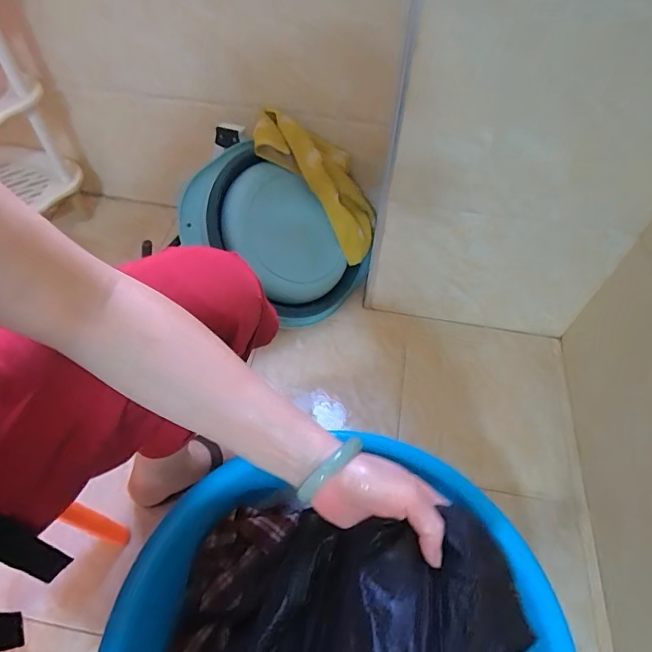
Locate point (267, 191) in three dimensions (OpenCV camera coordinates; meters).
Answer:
(-0.105, -0.240, 0.792)

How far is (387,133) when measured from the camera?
2.827 ft

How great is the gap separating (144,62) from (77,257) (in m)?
0.708

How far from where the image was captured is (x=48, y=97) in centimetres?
92.8

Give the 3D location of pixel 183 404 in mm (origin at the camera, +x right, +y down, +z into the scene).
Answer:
(-108, 60, 335)

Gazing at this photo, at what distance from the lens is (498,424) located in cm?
82.1

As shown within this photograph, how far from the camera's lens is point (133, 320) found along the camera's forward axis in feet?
1.032

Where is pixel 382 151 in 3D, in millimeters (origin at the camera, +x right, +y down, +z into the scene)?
(116, -359, 910)

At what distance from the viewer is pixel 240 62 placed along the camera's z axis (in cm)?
81.6

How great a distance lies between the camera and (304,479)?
1.125ft

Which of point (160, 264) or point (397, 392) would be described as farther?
point (397, 392)

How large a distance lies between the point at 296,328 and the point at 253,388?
1.831 feet

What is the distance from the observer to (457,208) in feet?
2.388

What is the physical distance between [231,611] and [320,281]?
0.553m

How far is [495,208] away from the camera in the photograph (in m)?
0.703

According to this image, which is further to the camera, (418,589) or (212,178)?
(212,178)

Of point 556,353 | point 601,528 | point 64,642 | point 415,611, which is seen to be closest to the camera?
point 415,611

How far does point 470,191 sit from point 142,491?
0.671m

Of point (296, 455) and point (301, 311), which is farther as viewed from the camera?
point (301, 311)

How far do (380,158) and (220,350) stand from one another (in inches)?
28.19

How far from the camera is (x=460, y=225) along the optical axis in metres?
0.750

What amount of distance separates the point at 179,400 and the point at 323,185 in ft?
1.993

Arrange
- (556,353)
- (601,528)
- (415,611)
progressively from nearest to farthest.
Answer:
(415,611) → (601,528) → (556,353)
